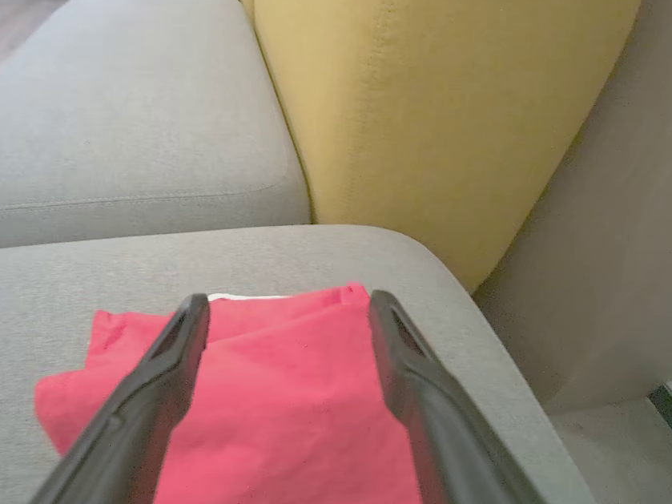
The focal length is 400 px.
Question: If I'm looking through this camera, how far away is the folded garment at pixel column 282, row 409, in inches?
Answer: From the viewpoint of this photo, the folded garment at pixel column 282, row 409 is 7.4 inches away.

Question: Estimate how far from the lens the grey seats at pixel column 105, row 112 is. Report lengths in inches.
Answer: The distance between the lens and the grey seats at pixel column 105, row 112 is 21.6 inches.

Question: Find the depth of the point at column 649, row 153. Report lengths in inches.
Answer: The range from the camera to the point at column 649, row 153 is 18.1 inches.

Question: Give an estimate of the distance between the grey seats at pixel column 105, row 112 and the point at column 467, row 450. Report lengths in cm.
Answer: As the crow flies, the grey seats at pixel column 105, row 112 to the point at column 467, row 450 is 64.7 centimetres.

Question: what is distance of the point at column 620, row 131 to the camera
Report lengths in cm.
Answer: The point at column 620, row 131 sits 48.8 centimetres from the camera.

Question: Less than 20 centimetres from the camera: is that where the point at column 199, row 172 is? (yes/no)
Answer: No

